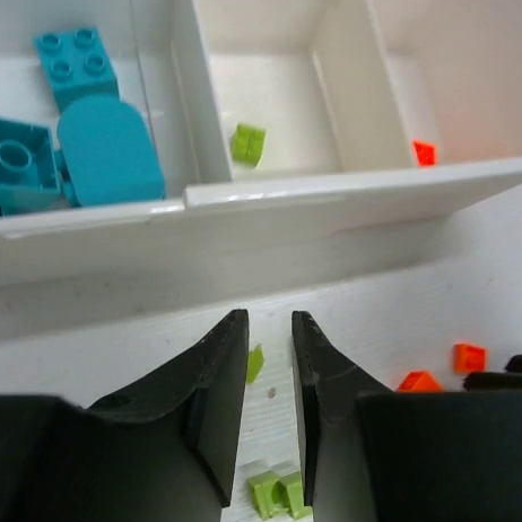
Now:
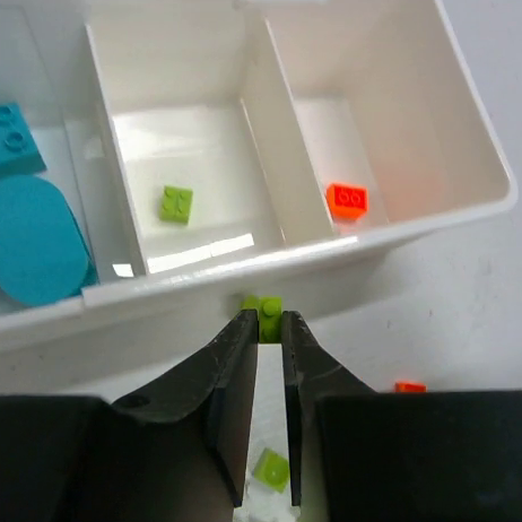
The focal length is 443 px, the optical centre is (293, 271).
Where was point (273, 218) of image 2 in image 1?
[340, 168]
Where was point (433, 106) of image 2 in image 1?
[516, 58]
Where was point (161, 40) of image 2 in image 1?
out of view
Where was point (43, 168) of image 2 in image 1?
[117, 96]
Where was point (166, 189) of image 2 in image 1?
[240, 127]
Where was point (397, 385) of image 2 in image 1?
[456, 347]
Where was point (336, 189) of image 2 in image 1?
hidden
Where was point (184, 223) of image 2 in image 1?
[254, 163]
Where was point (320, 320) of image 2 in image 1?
[381, 274]
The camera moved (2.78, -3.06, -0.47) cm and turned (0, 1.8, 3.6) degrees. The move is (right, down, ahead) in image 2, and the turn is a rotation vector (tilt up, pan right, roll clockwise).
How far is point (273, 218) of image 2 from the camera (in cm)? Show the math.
Match in image 1: (340, 168)
Lens distortion: small
With the camera's turn undone = (340, 168) rotated by (0, -1.8, -3.6) degrees = (319, 166)
Shift in y = 166 - 218 = -52 px
Pixels from centre = 166 - 271 = -105 px
Depth = (focal length · move down - pixels from centre · move ahead) / shift = (443 · (-3.06) - (-105) · (-0.47)) / (-52) = (-1355.58 - 49.35) / (-52) = -1404.93 / (-52) = 27.0 cm
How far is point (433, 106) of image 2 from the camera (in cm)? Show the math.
Match in image 1: (516, 58)
Lens distortion: small
With the camera's turn undone = (516, 58) rotated by (0, -1.8, -3.6) degrees = (485, 48)
Shift in y = 48 - 106 = -58 px
Pixels from centre = 48 - 271 = -223 px
Depth = (focal length · move down - pixels from centre · move ahead) / shift = (443 · (-3.06) - (-223) · (-0.47)) / (-58) = (-1355.58 - 104.81) / (-58) = -1460.39 / (-58) = 25.2 cm
